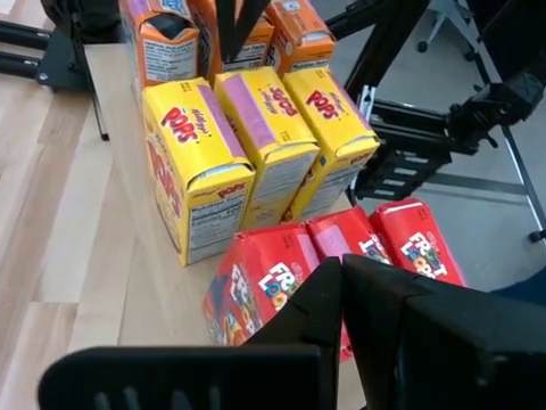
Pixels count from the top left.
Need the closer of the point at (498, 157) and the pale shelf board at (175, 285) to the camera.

The pale shelf board at (175, 285)

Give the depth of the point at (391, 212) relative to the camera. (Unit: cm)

22.0 cm

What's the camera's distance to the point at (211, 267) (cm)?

30.7 cm

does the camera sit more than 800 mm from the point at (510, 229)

Yes

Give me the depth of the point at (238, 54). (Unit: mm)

263 mm

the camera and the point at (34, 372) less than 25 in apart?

Yes

